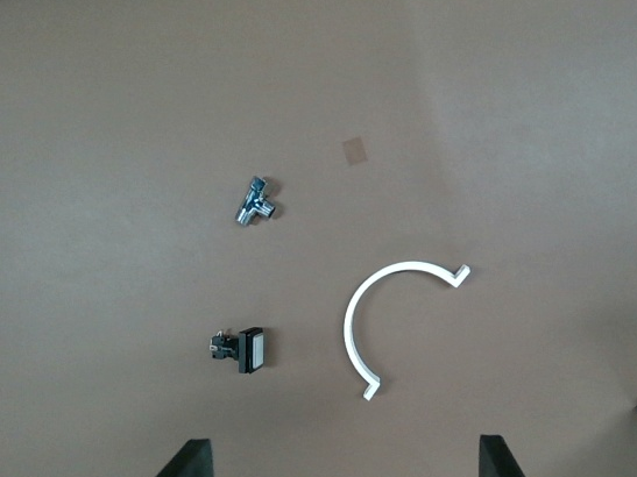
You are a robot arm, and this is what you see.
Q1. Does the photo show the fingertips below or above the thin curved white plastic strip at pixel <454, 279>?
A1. Below.

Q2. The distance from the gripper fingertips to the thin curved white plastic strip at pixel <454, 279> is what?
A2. 37.8 centimeters.

